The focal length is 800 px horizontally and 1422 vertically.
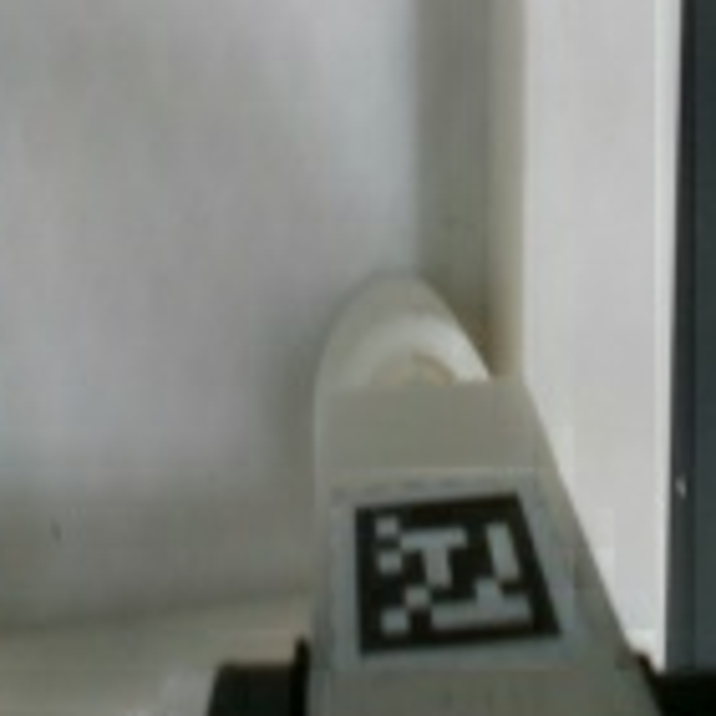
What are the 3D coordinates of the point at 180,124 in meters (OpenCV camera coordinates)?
(-0.033, -0.024, 0.149)

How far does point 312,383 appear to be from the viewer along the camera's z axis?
0.16m

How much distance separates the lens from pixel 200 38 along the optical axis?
5.83 inches

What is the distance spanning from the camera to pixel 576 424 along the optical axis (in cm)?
13.4

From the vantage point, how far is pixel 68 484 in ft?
0.51

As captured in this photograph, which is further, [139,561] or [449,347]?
[139,561]

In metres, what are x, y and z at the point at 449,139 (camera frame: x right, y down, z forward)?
(0.018, -0.024, 0.153)

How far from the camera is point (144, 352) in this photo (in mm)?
154

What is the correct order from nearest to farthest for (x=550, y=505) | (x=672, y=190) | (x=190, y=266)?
(x=550, y=505)
(x=672, y=190)
(x=190, y=266)

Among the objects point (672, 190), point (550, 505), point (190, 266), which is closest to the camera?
point (550, 505)

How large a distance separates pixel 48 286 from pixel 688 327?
126 millimetres

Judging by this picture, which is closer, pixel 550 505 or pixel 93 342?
pixel 550 505

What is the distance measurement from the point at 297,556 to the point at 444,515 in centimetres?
8.0

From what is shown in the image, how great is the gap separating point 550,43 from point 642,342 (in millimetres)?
33

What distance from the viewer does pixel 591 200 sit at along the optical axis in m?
0.13

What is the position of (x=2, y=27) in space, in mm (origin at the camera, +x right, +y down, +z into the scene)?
(-62, -33, 146)

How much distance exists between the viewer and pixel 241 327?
0.15m

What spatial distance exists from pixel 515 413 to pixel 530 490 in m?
0.01

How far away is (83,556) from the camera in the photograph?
157mm

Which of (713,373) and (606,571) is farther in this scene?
(713,373)

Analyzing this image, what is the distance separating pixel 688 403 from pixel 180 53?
0.11 m

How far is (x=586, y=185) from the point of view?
130 mm

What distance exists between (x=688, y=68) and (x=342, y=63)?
0.232 feet
